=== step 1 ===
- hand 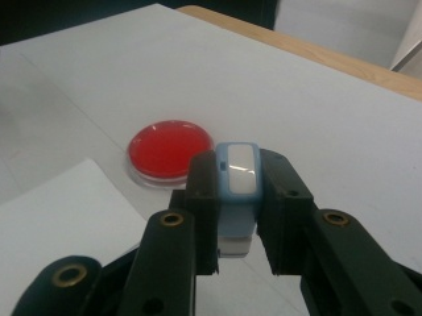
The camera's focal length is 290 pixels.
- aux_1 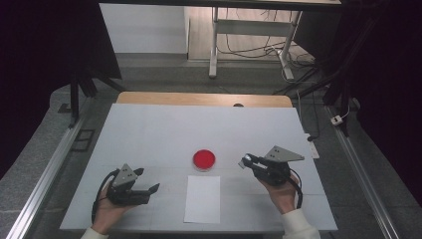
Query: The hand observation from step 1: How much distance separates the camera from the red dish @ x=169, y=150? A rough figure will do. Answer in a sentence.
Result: The red dish @ x=169, y=150 sits about 26 centimeters away.
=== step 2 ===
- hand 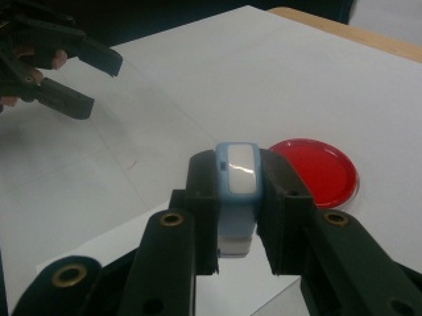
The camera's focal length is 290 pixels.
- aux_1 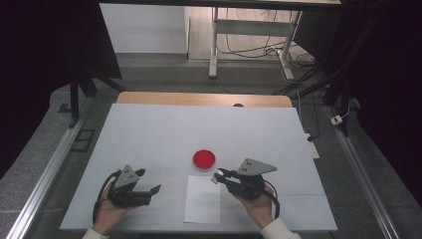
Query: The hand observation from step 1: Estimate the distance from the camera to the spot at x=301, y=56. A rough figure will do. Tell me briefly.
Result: Roughly 47 centimeters from the viewpoint.
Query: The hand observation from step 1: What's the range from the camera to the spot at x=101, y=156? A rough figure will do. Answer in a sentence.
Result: I'd say 28 centimeters.
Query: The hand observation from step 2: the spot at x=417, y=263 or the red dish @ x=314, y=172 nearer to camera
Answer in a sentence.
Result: It's the spot at x=417, y=263.
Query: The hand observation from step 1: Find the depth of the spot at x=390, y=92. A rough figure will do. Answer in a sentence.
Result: The spot at x=390, y=92 sits about 36 centimeters away.
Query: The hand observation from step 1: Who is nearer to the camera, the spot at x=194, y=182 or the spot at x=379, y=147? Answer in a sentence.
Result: The spot at x=194, y=182 is in front.
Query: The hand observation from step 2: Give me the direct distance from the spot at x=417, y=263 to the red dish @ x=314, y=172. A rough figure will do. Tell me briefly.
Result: Estimated: 9 centimeters.
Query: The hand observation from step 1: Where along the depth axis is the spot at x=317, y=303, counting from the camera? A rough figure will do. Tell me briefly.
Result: Roughly 7 centimeters from the viewpoint.
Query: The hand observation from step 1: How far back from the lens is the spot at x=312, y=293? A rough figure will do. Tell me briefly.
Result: Close to 7 centimeters.
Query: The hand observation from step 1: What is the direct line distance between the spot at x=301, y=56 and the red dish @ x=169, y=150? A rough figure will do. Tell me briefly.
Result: 32 centimeters
